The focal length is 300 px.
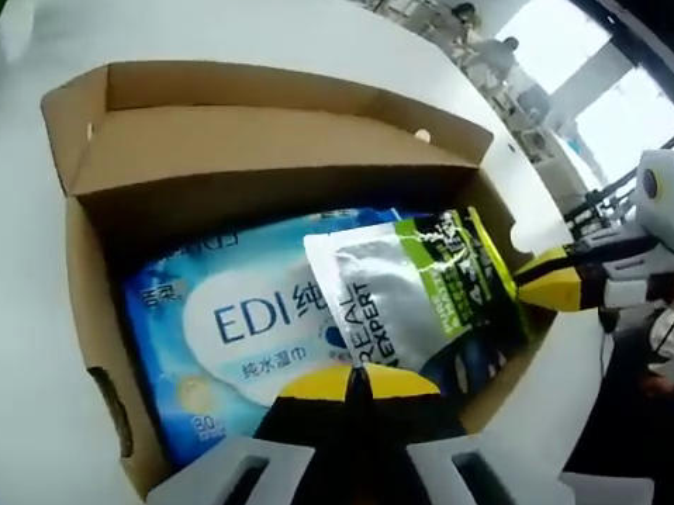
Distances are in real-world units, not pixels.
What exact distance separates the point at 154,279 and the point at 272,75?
7.99 inches

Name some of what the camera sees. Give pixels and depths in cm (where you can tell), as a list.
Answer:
- blue wet-wipe pack (231,321): 13.6 cm
- cardboard shoe box (97,321)

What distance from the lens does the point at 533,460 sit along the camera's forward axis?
8.81 inches

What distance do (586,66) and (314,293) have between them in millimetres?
5409

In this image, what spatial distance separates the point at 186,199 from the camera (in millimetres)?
116

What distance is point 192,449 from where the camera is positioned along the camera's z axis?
10.1cm

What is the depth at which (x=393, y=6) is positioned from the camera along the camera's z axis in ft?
10.859

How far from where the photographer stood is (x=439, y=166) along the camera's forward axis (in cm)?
20.5

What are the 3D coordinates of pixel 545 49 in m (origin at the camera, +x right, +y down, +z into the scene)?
(3.359, -3.297, 3.102)

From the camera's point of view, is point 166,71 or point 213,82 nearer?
point 166,71

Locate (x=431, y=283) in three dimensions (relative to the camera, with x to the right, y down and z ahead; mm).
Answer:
(53, 18, 160)

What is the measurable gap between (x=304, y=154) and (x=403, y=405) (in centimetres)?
12.8

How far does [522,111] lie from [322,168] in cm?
449.7

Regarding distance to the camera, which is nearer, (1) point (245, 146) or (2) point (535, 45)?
(1) point (245, 146)

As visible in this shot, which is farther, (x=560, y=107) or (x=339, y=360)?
(x=560, y=107)

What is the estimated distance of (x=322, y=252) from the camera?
0.461ft

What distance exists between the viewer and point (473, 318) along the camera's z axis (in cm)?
16.7

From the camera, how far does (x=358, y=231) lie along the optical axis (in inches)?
6.08
